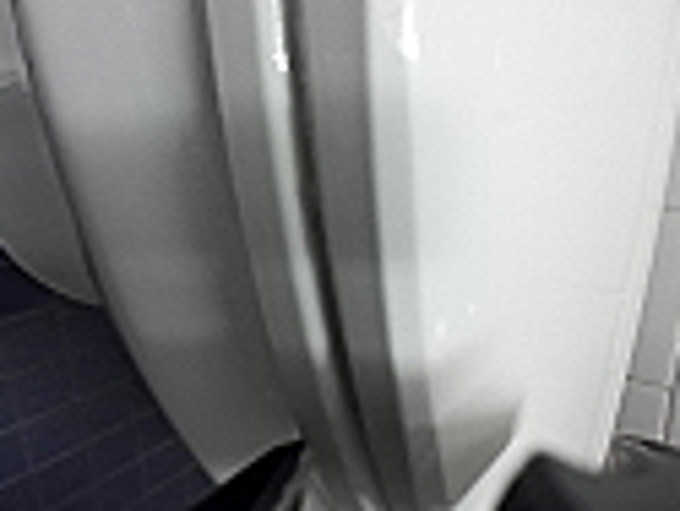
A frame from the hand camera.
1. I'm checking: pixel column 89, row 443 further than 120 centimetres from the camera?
No.
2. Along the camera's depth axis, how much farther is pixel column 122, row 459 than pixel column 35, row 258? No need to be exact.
12 centimetres.
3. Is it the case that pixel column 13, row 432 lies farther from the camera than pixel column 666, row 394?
Yes.
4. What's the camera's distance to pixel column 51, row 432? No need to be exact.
50 centimetres.
